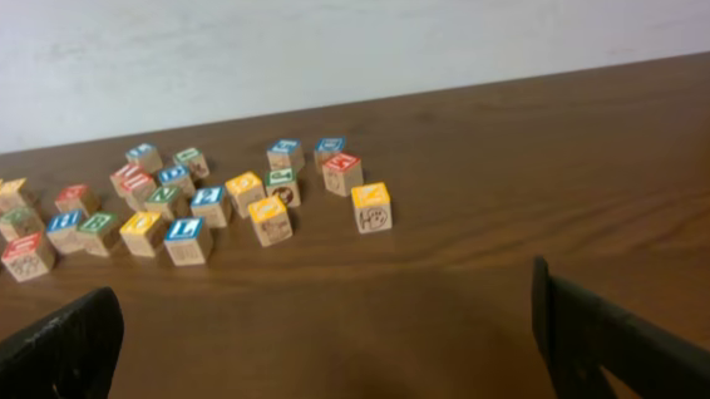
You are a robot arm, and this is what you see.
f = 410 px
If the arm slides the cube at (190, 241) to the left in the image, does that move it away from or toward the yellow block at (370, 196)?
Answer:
away from
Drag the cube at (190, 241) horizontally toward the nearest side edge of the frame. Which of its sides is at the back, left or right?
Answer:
right
